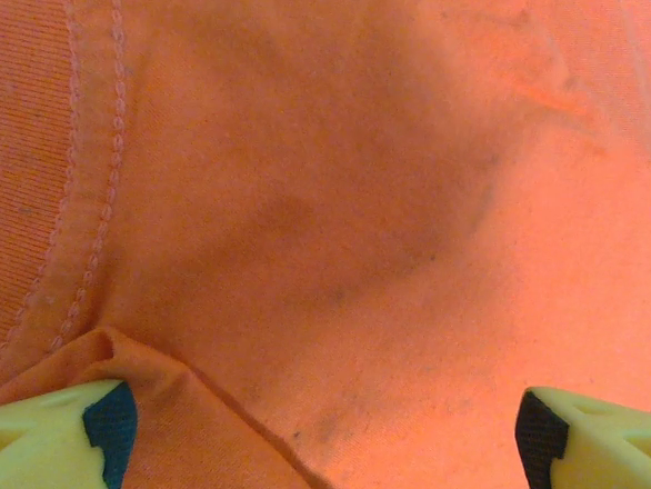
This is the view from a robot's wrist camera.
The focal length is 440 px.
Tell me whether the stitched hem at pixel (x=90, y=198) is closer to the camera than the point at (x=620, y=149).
yep
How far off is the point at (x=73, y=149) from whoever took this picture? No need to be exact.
Estimated at 9 centimetres.
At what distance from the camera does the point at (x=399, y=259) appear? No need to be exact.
It's 13 centimetres away.
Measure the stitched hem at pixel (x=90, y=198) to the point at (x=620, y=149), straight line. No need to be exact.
Looks like 18 centimetres.
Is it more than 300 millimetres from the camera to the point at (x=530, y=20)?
nope
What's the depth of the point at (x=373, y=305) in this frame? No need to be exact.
About 13 centimetres.
